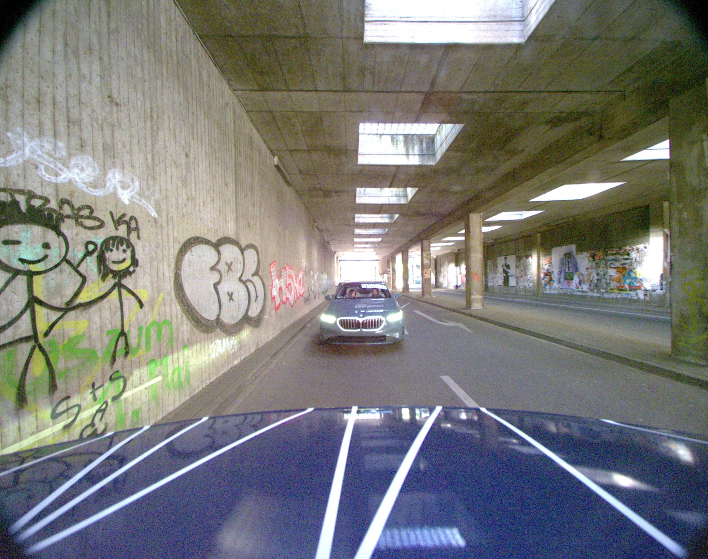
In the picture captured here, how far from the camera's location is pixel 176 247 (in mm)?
3038

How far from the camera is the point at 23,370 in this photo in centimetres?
161

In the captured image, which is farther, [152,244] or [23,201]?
[152,244]

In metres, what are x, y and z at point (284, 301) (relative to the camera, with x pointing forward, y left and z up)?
(7.73, 2.20, -0.61)

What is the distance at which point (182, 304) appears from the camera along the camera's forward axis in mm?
3107

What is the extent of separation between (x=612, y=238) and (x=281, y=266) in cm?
1637

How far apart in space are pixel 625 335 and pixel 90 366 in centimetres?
1029

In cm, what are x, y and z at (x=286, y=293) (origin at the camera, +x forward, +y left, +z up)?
(791, 219, -36)

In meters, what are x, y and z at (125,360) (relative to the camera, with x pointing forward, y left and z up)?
(2.31, 2.14, -0.73)

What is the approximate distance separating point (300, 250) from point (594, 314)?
40.5ft

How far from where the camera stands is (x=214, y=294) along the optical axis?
3826 millimetres

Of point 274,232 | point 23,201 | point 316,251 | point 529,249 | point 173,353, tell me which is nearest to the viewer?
point 23,201

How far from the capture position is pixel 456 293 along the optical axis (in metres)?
25.4

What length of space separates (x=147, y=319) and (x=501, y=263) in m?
25.2

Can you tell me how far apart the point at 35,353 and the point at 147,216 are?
150 centimetres

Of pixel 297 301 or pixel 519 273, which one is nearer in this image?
pixel 297 301

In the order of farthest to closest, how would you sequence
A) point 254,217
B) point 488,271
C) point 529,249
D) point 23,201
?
point 488,271
point 529,249
point 254,217
point 23,201

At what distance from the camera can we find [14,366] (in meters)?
1.55

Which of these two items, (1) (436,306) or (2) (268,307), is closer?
(2) (268,307)

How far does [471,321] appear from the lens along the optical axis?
910 cm

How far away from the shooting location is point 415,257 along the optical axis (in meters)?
40.7

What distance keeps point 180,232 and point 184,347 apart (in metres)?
1.43

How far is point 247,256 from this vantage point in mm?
5035
